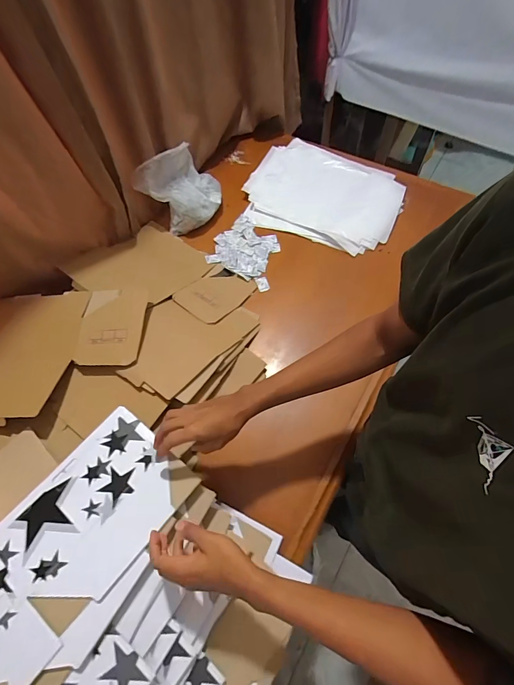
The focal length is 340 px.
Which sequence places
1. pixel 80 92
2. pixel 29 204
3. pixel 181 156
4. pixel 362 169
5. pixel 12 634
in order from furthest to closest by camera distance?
pixel 362 169
pixel 181 156
pixel 29 204
pixel 80 92
pixel 12 634

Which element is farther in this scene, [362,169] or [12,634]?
[362,169]

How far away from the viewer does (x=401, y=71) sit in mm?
1173

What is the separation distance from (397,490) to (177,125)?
1.139 metres

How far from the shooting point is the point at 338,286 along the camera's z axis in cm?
92.1

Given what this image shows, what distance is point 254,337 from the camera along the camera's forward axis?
826 mm

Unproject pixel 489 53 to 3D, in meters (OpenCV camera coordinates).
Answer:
(0.727, -0.908, 1.070)

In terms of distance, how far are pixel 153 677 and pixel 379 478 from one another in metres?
0.440

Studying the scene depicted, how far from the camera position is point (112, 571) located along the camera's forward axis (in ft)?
1.703

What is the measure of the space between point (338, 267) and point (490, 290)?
2.273 feet

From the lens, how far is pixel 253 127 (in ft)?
3.741

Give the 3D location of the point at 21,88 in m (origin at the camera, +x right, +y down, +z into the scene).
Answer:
(-0.394, -0.426, 0.571)

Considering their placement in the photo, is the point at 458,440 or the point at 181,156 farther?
the point at 181,156

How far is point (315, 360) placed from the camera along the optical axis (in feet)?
1.703

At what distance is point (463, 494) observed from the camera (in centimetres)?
26.5

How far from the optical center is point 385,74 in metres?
1.167

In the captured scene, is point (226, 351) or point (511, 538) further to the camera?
point (226, 351)

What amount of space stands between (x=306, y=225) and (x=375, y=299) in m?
0.288

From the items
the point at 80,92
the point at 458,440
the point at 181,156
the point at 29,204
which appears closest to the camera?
the point at 458,440

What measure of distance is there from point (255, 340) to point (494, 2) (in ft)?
4.130

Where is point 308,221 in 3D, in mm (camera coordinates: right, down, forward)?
(146, -347, 974)

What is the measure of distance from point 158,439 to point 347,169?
94.6 centimetres

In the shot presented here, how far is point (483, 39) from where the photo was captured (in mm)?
1058
